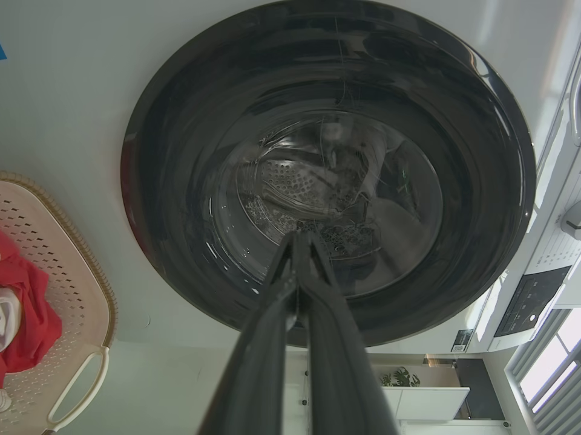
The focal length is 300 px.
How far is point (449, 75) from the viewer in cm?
26.8

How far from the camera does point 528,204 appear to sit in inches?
11.98

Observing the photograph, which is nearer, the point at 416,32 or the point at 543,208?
the point at 416,32

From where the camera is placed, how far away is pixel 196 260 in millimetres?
431

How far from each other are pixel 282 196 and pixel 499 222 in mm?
262

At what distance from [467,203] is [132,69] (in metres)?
0.390

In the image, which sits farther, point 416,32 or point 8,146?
point 8,146

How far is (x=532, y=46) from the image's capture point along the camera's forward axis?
0.267 meters

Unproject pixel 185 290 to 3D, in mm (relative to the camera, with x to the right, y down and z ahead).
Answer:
(-163, 114, 456)

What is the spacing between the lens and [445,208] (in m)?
0.353

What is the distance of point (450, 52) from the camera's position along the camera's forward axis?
0.255 m

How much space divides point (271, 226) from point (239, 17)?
258 millimetres

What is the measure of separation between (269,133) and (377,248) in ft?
0.759

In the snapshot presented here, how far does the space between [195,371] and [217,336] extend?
642 mm

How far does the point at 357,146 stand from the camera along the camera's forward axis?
0.357 meters

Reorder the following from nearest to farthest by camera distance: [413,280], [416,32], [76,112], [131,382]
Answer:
[416,32] < [76,112] < [413,280] < [131,382]

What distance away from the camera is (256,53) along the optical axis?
27.8 centimetres

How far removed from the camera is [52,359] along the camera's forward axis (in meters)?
0.412

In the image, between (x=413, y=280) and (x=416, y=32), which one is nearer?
(x=416, y=32)

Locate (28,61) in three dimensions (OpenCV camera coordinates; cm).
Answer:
(-28.0, -16.8, 31.2)

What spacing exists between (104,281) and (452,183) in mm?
480

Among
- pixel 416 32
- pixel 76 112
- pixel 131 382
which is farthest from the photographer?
pixel 131 382

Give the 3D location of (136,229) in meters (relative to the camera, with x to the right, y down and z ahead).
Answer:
(-0.201, 0.016, 0.386)
